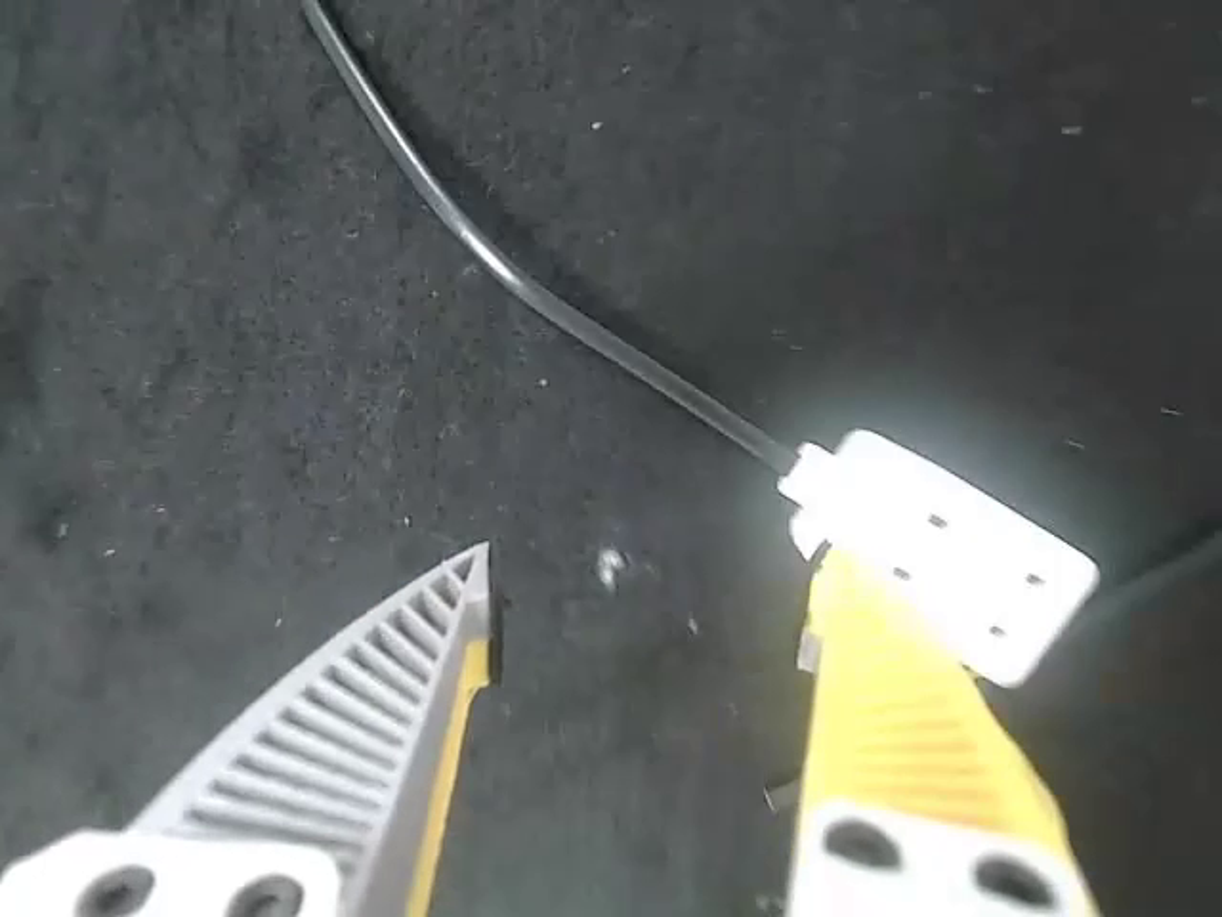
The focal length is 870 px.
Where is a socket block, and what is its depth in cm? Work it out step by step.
Pixel: (948, 549)
Endpoints: (800, 457), (1058, 633)
Size in pixels = sqrt((1058 - 800)**2 + (633 - 457)**2) = 312 px
True size ~ 5.5 cm
Distance from the camera = focal length * true size / size in pixels = 870 * 5.5 / 312 = 15.3 cm
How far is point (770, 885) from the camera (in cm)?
19.2
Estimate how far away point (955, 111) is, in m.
0.163
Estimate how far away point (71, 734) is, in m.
0.192
